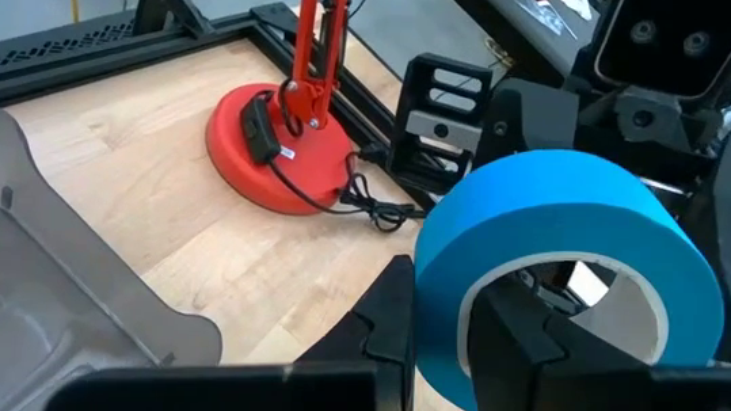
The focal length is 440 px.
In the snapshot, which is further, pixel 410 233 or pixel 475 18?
pixel 475 18

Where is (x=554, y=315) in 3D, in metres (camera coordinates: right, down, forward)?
(0.031, 0.018, 0.071)

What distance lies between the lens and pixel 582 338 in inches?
2.49

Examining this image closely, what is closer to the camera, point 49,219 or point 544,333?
point 544,333

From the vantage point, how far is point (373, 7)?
2.370 m

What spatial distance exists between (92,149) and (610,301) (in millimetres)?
373

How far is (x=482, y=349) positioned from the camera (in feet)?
0.276

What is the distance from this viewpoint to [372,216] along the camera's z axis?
449 mm

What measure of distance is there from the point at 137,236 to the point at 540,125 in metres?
0.298

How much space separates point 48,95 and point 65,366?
213mm

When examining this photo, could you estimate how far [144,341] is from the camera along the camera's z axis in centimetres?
29.0

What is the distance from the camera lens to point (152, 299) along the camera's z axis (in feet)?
0.857

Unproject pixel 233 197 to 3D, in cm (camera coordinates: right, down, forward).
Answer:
(-11.5, -0.7, 39.5)

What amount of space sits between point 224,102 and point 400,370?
0.400 meters

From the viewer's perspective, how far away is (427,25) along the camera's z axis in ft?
8.540

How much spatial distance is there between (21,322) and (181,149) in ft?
0.571

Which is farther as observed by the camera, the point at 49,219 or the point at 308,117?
the point at 308,117

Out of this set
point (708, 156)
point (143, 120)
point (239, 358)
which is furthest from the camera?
point (143, 120)

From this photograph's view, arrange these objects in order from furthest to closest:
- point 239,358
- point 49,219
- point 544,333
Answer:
point 239,358
point 49,219
point 544,333

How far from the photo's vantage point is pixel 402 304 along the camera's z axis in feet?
0.256

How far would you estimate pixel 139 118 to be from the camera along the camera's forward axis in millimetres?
387

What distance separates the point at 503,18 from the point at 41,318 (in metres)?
0.691

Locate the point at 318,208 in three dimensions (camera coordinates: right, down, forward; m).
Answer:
(-0.042, 0.002, 0.397)
